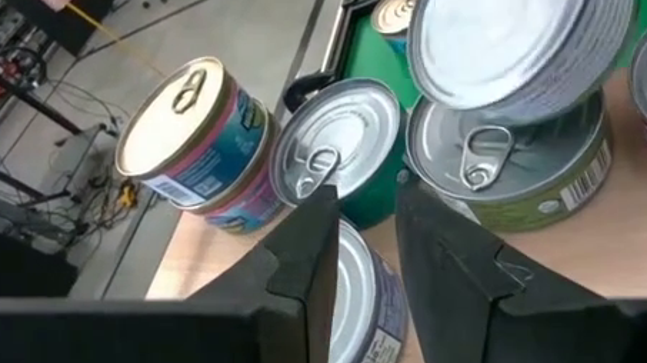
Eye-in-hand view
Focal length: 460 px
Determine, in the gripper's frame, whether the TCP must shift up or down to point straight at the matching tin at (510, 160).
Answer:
Down
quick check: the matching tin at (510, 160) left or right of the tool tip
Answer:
Right
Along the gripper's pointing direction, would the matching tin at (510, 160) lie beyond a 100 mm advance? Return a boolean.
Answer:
False
